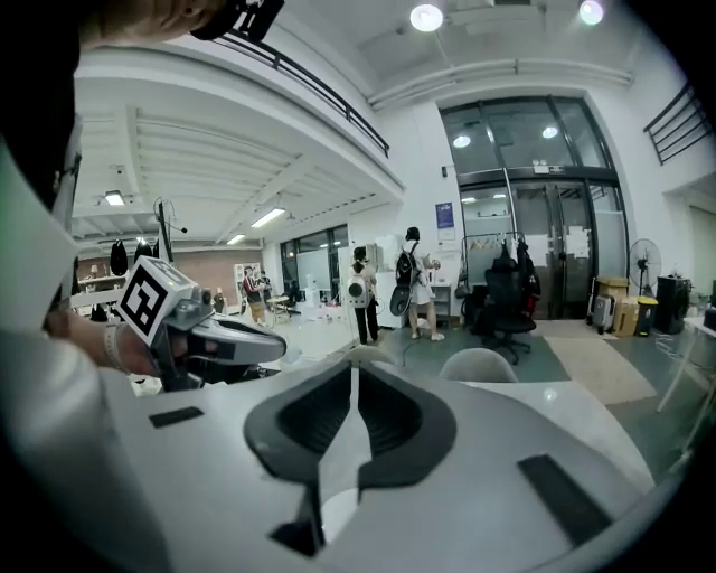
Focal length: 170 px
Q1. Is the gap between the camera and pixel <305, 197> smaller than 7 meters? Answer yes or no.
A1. yes

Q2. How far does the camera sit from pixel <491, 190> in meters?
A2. 2.3

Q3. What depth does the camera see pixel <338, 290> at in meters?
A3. 4.4

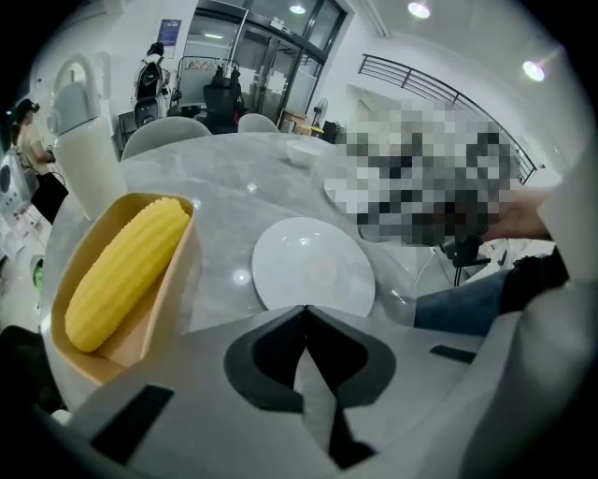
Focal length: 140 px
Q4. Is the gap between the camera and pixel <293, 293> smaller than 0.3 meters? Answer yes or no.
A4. yes

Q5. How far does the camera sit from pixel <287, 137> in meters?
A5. 0.6

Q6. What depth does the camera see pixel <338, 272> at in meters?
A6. 0.2

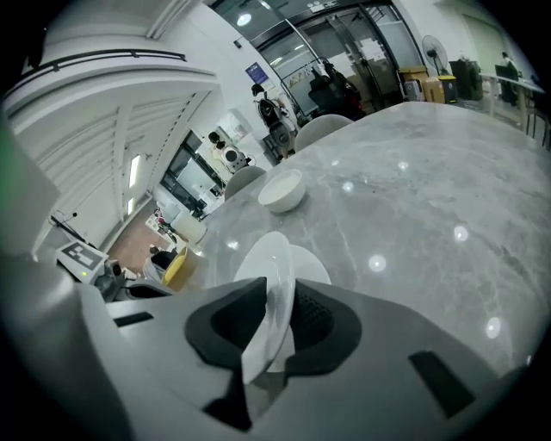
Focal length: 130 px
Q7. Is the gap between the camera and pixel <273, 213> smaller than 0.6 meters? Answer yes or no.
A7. yes

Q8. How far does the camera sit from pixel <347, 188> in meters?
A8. 0.2

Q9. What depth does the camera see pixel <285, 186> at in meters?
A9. 0.3

